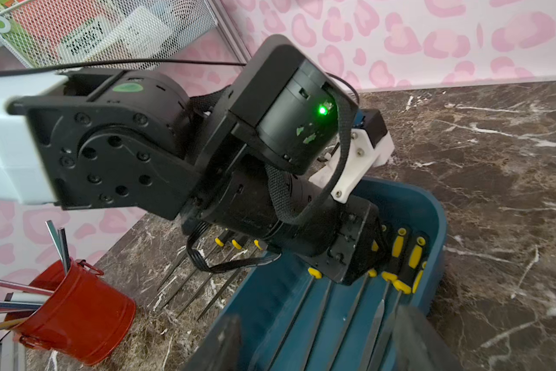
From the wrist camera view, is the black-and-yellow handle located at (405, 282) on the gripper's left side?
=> No.
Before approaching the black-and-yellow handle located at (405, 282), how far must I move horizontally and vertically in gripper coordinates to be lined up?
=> 0.087 meters right; 0.131 meters down.
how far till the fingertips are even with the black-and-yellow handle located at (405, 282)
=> 0.142 meters.
